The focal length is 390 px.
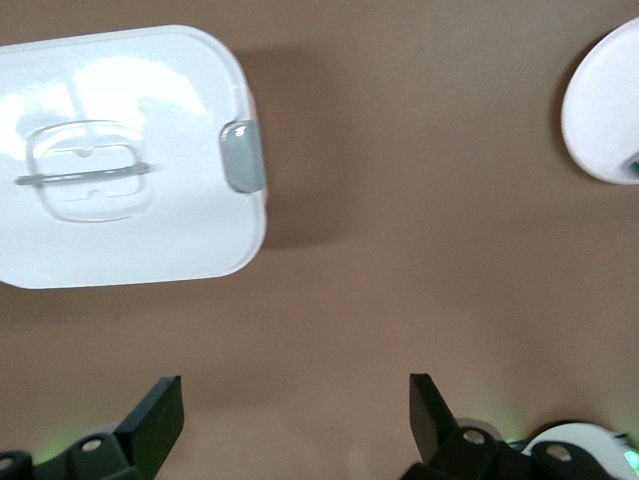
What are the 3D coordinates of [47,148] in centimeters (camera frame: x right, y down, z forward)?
(-27.1, -9.2, 37.8)

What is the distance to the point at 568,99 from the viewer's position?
0.453 m

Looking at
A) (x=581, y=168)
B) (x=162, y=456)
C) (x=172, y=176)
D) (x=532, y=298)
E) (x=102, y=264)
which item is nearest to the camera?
(x=162, y=456)

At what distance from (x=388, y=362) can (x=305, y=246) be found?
224 mm

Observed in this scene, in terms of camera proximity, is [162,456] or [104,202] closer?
[162,456]

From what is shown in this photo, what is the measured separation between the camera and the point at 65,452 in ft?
0.333

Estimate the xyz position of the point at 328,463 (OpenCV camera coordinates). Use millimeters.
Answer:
(13, 386, 668)

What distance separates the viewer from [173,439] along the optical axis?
138 millimetres

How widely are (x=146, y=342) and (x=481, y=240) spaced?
53.8 cm

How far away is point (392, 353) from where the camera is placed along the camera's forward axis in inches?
23.21

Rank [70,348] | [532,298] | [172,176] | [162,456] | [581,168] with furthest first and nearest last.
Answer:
[70,348], [532,298], [581,168], [172,176], [162,456]

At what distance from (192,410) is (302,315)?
0.895 feet

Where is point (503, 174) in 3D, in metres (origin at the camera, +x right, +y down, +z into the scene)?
(0.235, -0.087, 0.496)

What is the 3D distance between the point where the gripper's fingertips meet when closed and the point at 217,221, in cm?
25.7

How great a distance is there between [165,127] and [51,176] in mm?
134

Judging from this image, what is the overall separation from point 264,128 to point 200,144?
15.5 cm

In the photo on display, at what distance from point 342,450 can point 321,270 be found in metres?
0.332

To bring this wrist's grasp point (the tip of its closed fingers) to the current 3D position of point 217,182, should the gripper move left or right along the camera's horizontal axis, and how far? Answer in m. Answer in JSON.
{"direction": "left", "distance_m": 0.091}

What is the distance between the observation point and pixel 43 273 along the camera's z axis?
0.426 meters

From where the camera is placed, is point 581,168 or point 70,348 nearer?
point 581,168

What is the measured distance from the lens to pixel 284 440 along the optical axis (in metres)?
0.661

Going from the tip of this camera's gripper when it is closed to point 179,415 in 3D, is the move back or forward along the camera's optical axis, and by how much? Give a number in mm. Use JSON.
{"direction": "back", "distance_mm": 19}

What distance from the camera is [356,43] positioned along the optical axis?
465 mm

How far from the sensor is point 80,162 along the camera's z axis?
0.381 meters

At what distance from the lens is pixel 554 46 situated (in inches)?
17.63

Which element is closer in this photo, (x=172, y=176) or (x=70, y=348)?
(x=172, y=176)

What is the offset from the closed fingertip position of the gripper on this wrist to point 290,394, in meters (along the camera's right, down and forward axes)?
(-0.041, 0.190, 0.467)
